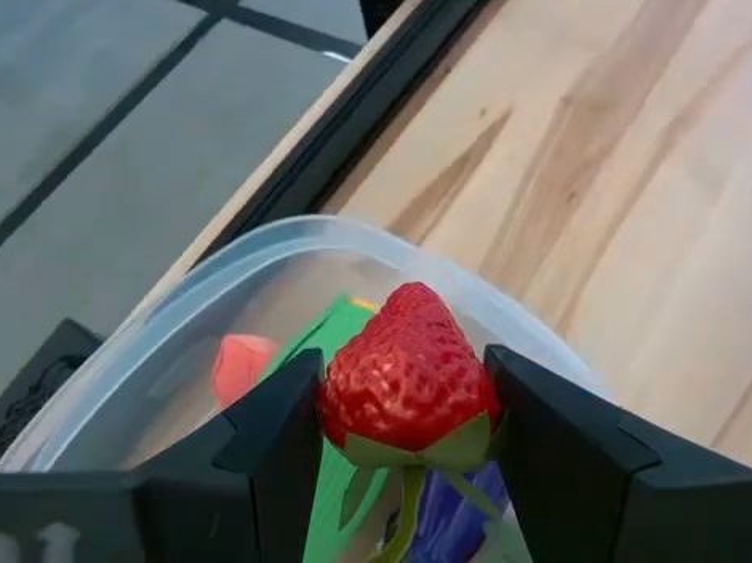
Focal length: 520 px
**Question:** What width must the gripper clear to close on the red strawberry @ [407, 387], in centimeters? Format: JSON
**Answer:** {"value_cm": 2.8}

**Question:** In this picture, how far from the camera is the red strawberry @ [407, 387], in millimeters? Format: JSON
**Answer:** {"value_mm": 82}

